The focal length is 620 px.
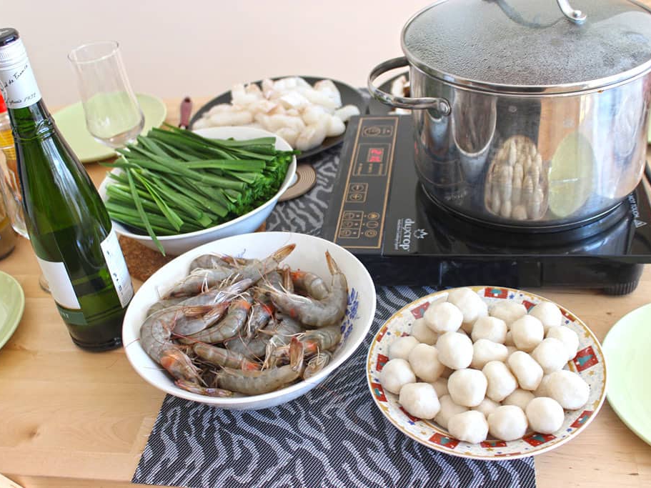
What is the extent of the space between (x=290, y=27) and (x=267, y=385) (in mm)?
2225

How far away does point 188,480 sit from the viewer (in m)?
0.75

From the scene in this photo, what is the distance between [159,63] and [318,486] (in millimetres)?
2503

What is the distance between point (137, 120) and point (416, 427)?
0.93 meters

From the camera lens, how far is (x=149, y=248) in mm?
1114

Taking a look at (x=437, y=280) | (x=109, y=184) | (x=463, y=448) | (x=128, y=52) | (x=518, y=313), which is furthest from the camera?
(x=128, y=52)

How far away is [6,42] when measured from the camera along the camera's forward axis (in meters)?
0.66

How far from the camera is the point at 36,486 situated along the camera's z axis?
0.81 meters

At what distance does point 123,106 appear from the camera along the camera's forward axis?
129 cm

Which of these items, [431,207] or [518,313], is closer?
[518,313]

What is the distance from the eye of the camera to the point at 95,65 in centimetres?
123

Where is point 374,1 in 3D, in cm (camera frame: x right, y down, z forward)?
(20, -101, 258)

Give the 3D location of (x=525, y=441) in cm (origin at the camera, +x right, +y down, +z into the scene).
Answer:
(22, 22, 68)

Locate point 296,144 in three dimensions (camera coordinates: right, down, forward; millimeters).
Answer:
(-61, -210, 1318)

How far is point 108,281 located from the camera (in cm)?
89

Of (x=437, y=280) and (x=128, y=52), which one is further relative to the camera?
(x=128, y=52)

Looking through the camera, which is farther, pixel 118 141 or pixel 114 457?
pixel 118 141

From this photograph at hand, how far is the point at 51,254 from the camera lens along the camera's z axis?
859 mm

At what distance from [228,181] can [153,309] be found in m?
0.29

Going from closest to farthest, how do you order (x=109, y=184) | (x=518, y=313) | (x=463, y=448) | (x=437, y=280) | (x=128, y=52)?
(x=463, y=448), (x=518, y=313), (x=437, y=280), (x=109, y=184), (x=128, y=52)

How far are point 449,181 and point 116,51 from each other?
0.76m

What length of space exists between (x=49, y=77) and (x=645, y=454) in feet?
9.76

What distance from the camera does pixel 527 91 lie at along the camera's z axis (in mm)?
740
